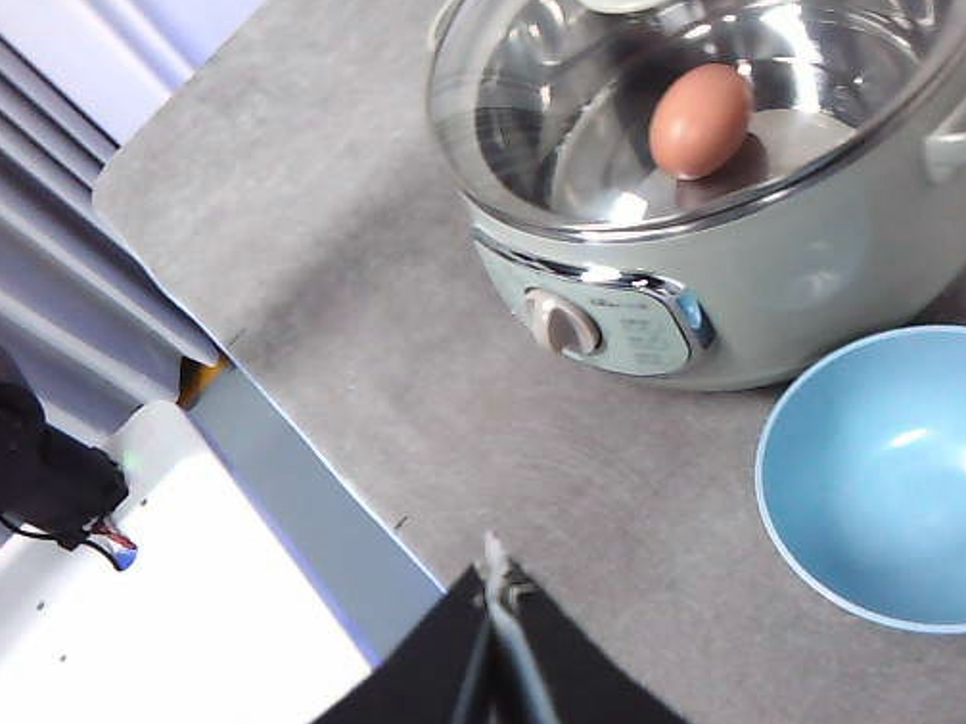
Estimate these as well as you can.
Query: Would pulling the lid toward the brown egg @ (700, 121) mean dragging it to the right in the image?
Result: Yes.
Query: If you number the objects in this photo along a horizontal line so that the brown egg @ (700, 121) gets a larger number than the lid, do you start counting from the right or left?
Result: Left.
